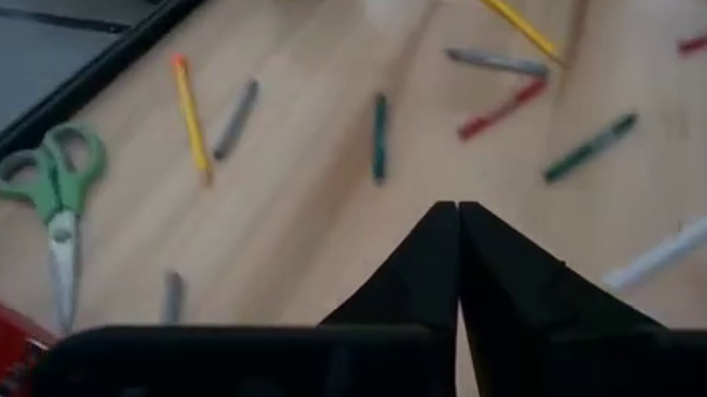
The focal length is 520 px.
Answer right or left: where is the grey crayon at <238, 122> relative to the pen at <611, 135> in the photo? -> left
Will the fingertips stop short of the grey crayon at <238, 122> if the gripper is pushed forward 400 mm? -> no
